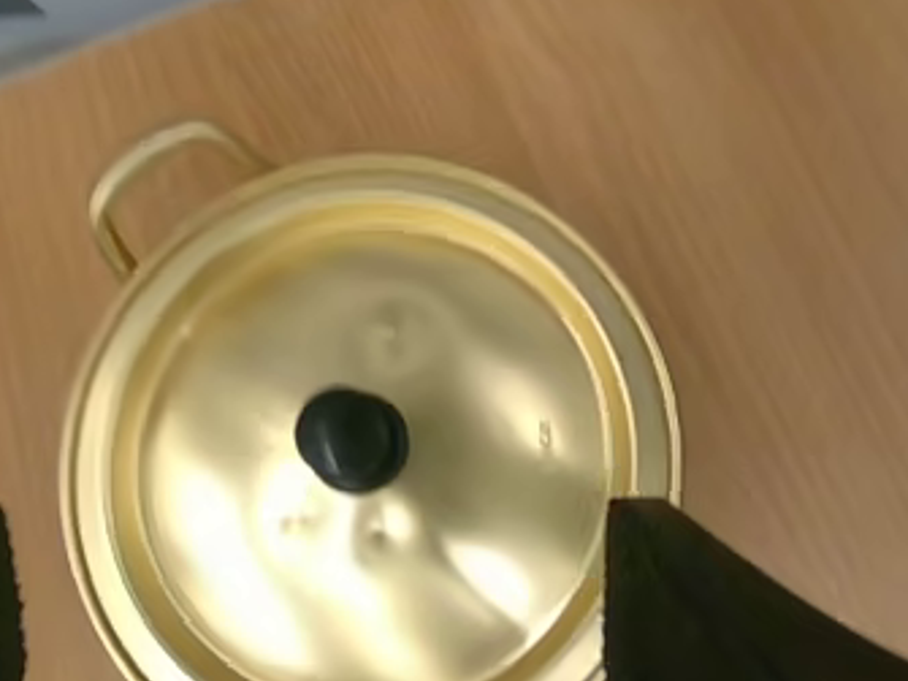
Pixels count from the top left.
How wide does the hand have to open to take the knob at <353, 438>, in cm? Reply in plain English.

A gripper closing on the knob at <353, 438> needs an opening of about 2.9cm.

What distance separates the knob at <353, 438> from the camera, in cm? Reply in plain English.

The camera is separated from the knob at <353, 438> by 26.8cm.

